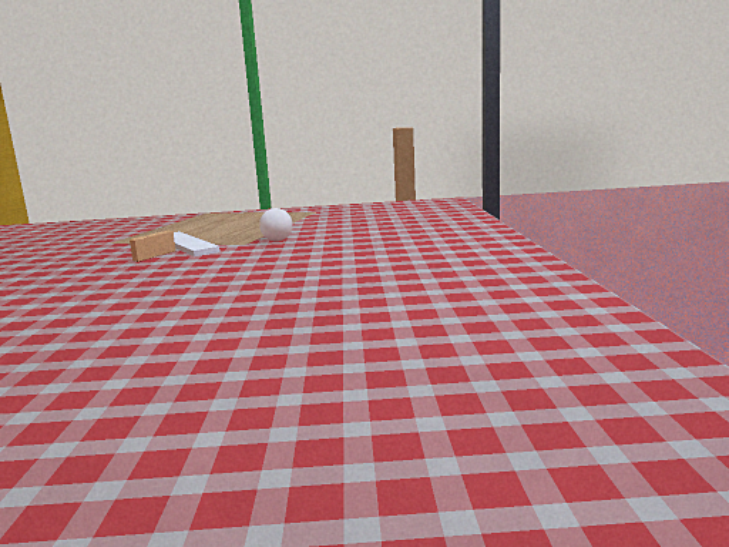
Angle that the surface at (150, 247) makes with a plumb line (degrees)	0°
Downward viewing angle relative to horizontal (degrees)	15°
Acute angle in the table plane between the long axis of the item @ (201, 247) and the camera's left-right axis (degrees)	54°
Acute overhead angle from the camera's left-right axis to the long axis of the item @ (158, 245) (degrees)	60°
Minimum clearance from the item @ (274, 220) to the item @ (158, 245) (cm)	10.7 centimetres
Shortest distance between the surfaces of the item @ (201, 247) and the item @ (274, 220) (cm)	6.1 centimetres
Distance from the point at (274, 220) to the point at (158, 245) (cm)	14.3 centimetres
